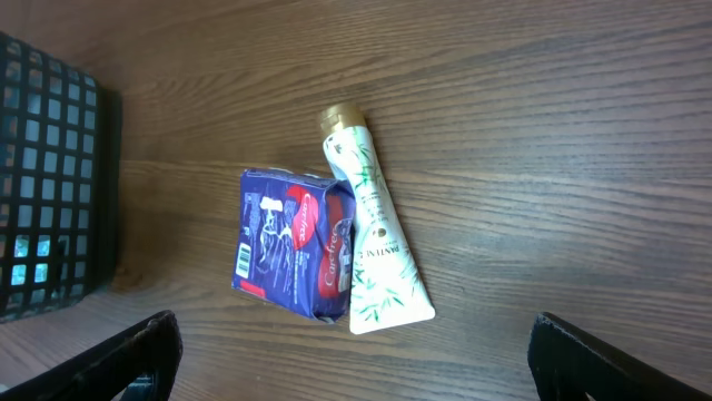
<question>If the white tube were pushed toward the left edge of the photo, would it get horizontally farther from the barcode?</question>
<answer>No.</answer>
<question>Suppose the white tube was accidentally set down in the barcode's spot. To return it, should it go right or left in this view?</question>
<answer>Right.</answer>
